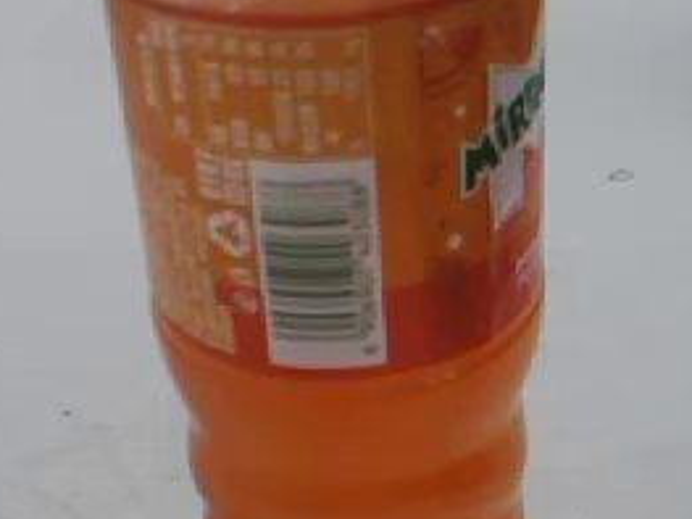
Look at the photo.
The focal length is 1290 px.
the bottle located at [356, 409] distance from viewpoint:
17 centimetres.
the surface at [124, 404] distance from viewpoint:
34 centimetres.
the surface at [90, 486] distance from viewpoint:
31 centimetres.
